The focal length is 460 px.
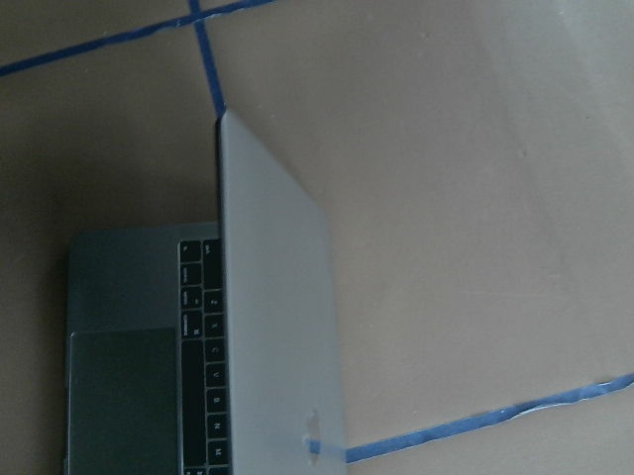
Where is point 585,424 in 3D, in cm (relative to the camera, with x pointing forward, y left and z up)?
(35.0, -20.5, -14.1)

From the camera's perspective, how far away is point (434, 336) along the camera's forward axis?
36.6 centimetres

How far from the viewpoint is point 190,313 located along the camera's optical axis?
0.366m

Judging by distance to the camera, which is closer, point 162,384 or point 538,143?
point 162,384

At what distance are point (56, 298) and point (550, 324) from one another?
1.324ft

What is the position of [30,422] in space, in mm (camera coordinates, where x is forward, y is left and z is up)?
(369, 231, -147)

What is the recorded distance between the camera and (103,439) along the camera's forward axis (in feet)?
1.159

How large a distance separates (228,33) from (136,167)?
0.489ft

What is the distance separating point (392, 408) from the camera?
1.175 feet

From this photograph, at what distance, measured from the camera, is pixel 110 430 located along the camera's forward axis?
354 millimetres

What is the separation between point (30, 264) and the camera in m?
0.392

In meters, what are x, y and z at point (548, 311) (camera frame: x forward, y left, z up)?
(0.366, -0.184, -0.057)

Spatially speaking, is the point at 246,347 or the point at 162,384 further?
the point at 162,384

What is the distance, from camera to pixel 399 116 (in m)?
0.401

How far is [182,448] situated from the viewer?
348 mm

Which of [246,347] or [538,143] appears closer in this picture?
[246,347]

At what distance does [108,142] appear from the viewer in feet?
1.341

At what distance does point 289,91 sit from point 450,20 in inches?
6.26

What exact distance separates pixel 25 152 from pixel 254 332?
0.332 metres

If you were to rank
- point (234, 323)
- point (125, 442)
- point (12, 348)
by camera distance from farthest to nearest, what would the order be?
point (12, 348) > point (125, 442) > point (234, 323)

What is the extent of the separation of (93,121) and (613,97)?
457 millimetres

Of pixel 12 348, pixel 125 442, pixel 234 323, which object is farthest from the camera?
pixel 12 348

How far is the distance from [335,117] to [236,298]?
0.835 feet
